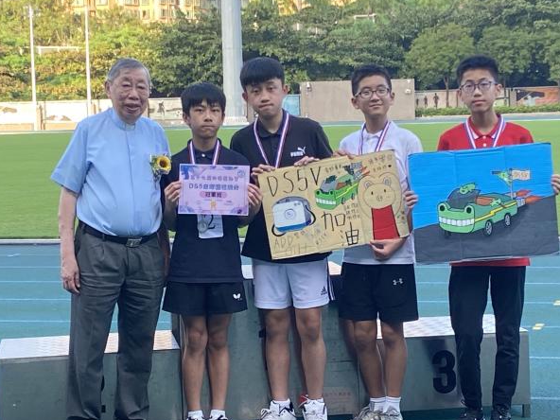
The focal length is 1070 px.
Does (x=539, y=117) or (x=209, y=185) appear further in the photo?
(x=539, y=117)

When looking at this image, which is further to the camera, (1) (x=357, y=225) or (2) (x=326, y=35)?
(2) (x=326, y=35)

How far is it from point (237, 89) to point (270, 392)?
123 ft

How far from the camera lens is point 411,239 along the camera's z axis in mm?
4864

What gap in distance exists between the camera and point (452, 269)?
494 centimetres

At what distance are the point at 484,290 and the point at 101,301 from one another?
5.61 ft

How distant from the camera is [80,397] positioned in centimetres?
472

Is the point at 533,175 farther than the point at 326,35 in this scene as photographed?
No

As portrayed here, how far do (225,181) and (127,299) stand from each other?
690mm

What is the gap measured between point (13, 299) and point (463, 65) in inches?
216

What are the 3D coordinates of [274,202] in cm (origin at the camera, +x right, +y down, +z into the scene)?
(-2, -3, 475)

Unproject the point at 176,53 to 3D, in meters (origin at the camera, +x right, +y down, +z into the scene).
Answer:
(-6.48, -9.79, 66.74)

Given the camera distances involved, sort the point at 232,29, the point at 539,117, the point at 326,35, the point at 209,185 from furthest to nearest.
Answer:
the point at 326,35 → the point at 539,117 → the point at 232,29 → the point at 209,185

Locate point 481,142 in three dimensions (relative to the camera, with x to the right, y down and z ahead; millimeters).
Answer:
(901, -303, 4781)

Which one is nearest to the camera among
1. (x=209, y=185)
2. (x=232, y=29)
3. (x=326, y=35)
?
(x=209, y=185)

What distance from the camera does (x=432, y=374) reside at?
5.11m

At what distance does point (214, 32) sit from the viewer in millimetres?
66751

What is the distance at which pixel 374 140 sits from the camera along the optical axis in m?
4.89

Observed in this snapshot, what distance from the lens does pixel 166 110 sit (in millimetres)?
63995

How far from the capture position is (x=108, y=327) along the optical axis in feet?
15.6

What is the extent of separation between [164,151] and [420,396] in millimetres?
1688

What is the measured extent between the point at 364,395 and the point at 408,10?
225ft

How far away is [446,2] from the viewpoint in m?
78.9
